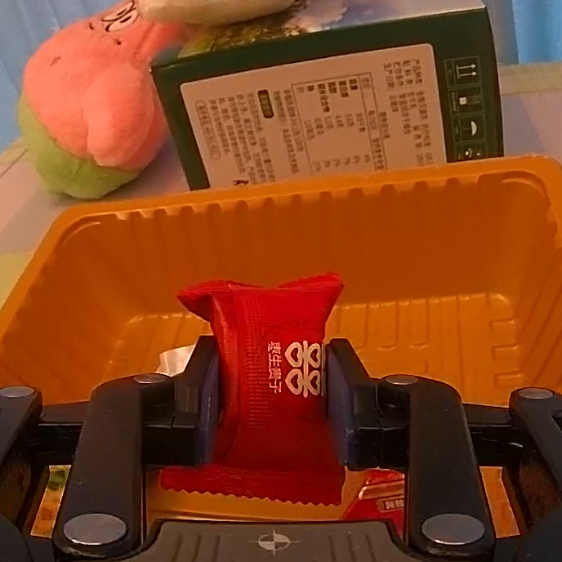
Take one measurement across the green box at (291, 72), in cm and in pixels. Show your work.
Real size: about 20.2 cm
Opposite edges: (158, 92), (493, 43)
Size in the image = sqrt((493 - 158)^2 + (92 - 43)^2) = 339 px
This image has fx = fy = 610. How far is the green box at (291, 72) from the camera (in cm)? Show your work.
Distance = focal length * real size / size in the image = 610 * 20.2 / 339 = 36.3 cm
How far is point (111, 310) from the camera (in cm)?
34.4
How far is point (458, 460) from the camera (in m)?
0.07
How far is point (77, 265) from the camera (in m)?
0.33
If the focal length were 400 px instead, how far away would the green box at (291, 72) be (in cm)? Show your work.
Distance = focal length * real size / size in the image = 400 * 20.2 / 339 = 23.8 cm
